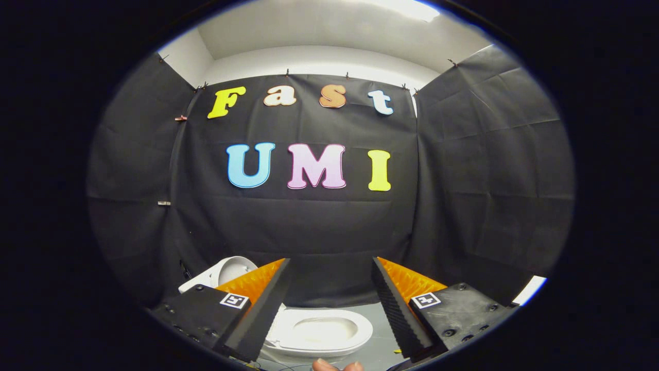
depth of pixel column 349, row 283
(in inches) Pixel column 349, row 283 sits about 36.8 inches away.
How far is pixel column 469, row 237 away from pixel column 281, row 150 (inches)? That's roughly 46.2 inches.
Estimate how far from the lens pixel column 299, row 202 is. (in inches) 35.6 inches, roughly.
